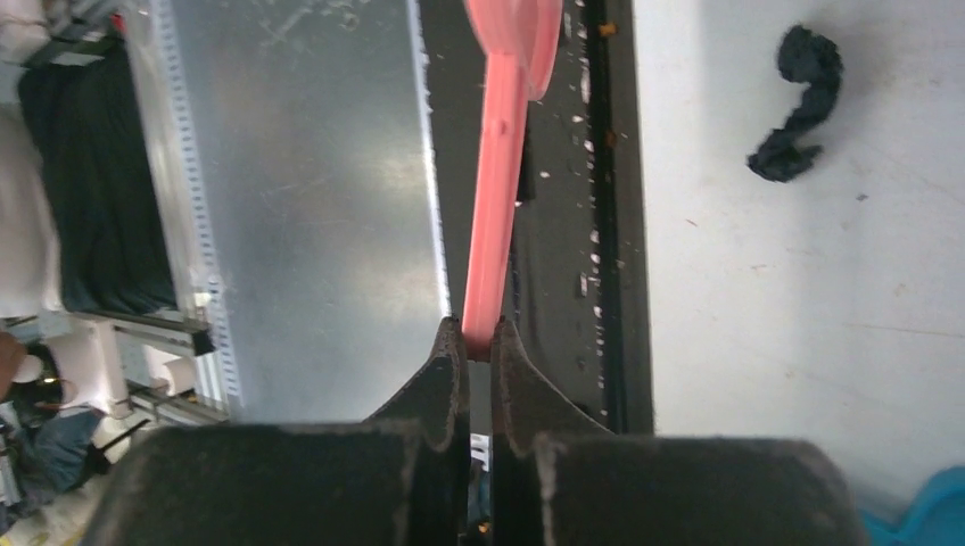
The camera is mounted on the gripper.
- the black scrap at (809,57) offset from fingertips along pointing direction (centimetres): 12
- the pink brush at (513,23) z-depth (centimetres): 11
- lateral correction for the black scrap at (809,57) (centimetres): right: 14
- finger-to-blue dustpan at (933,522) gap (centimetres): 23
